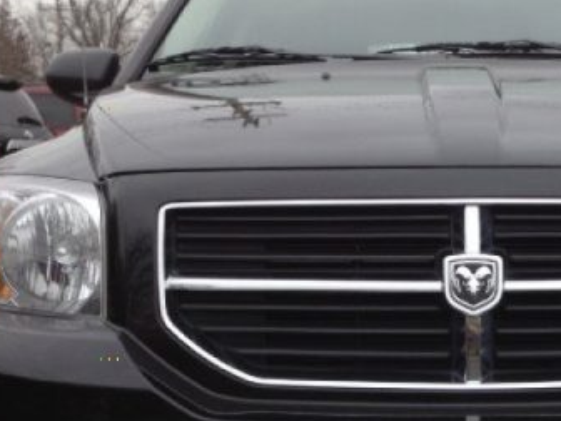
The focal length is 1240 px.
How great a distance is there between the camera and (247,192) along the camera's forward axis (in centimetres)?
208

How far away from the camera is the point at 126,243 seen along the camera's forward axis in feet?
6.98

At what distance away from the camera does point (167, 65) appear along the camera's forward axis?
130 inches

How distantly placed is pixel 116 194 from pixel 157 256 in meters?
0.15

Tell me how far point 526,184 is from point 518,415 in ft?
1.24

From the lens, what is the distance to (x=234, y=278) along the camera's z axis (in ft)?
6.79

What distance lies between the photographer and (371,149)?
2.12 m

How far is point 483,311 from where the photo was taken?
198cm

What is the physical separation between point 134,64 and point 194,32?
22 centimetres

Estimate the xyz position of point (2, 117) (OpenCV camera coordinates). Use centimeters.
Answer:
(-255, -85, 1196)

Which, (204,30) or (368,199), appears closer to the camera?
(368,199)

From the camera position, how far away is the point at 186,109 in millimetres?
2504

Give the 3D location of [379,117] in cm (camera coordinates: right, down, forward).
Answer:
(18, -17, 229)

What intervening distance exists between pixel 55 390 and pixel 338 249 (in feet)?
1.68

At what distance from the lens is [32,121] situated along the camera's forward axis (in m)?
12.2

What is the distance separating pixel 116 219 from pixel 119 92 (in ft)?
2.74

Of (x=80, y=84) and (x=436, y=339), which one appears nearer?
(x=436, y=339)

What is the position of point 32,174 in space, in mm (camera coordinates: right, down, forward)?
(-448, -64, 2343)

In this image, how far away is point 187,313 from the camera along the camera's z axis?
2085mm

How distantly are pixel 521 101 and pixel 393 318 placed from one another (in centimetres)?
61

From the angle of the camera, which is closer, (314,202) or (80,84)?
(314,202)
